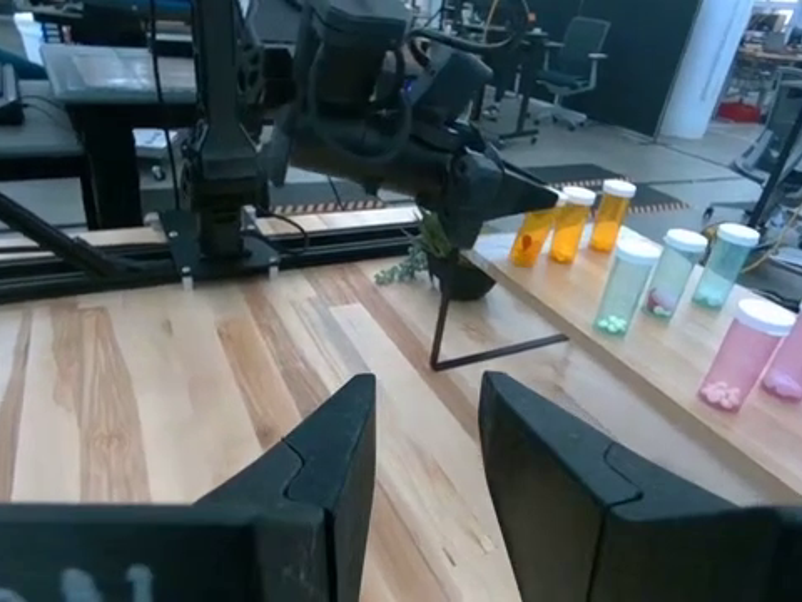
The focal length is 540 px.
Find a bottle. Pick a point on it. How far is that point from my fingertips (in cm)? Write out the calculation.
Where the fingertips would meet: pixel (429, 396), depth ~ 10.9 cm
Bottle: pixel (684, 243), depth ~ 37.9 cm
Ahead = object depth - fingertip depth = 37.9 - 10.9 = 27.0 cm
Right of the fingertips ~ 20.6 cm
Down from the fingertips ~ -6.1 cm
Straight-line distance = sqrt(ahead**2 + right**2 + down**2) = sqrt(27.0**2 + 20.6**2 + (-6.1)**2) = 34.5 cm
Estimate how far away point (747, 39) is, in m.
5.06
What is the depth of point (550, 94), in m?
5.45
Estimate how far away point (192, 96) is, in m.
0.94
